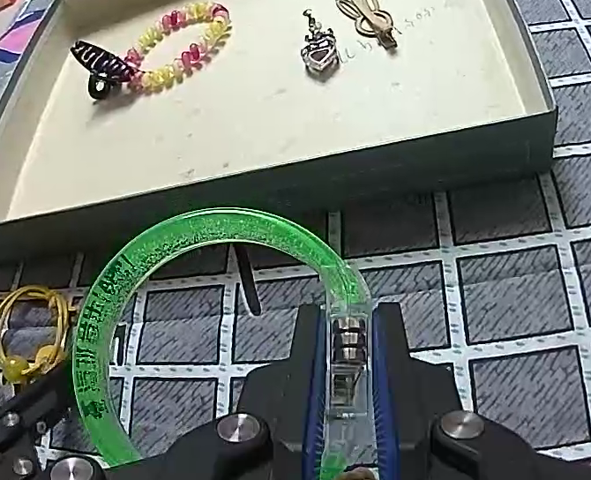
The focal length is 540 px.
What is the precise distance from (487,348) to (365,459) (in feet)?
0.18

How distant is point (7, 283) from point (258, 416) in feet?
0.76

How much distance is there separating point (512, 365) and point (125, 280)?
0.12m

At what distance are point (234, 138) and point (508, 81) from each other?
0.429ft

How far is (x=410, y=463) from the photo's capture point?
72 mm

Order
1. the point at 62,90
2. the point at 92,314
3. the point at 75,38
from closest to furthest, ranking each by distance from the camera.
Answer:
1. the point at 92,314
2. the point at 62,90
3. the point at 75,38

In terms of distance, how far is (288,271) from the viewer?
214 millimetres

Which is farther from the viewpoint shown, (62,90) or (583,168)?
(62,90)

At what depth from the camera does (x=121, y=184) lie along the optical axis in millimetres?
265

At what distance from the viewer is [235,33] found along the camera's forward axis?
0.975 feet

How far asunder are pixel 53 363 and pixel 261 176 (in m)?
0.13

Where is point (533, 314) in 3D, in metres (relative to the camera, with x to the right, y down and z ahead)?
(0.081, 0.027, 0.174)

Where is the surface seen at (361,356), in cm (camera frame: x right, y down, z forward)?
(1.4, 2.6, 11.7)

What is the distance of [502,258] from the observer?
18.8 centimetres

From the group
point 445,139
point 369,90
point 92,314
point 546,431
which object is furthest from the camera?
point 369,90

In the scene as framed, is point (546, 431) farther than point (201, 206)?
No

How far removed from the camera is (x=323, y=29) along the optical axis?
0.884 ft

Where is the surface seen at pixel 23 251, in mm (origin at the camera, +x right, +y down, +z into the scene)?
(-140, 8, 254)

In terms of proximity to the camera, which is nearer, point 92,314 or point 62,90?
point 92,314

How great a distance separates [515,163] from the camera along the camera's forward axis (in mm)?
192

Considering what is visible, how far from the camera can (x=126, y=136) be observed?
28.4 centimetres

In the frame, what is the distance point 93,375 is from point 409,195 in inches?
5.36

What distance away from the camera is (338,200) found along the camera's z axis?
21.3 cm
